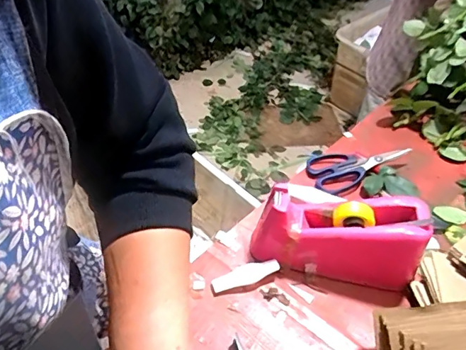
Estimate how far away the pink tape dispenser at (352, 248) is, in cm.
57.5
